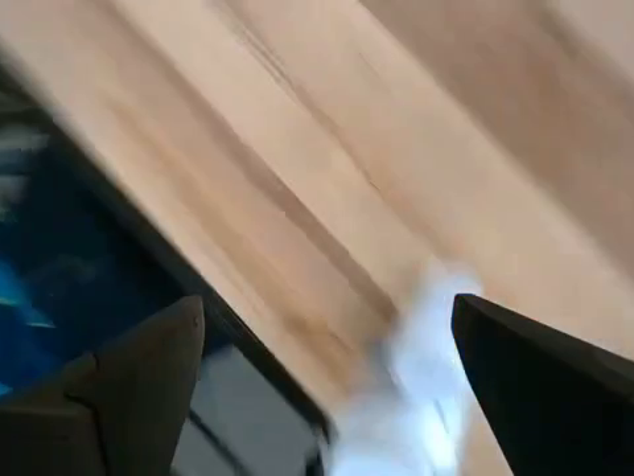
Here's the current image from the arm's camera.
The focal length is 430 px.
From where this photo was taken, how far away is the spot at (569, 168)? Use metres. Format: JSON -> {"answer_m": 0.175}
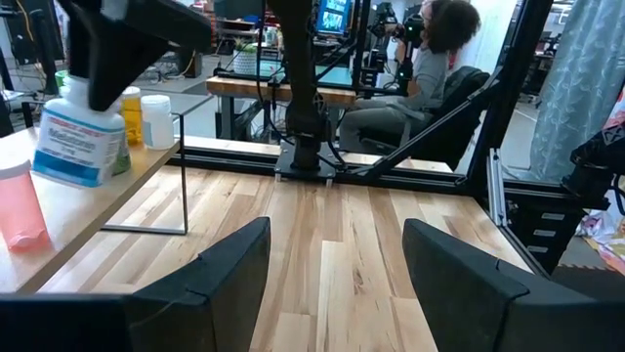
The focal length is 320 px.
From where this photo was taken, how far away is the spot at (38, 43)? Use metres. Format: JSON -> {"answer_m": 3.767}
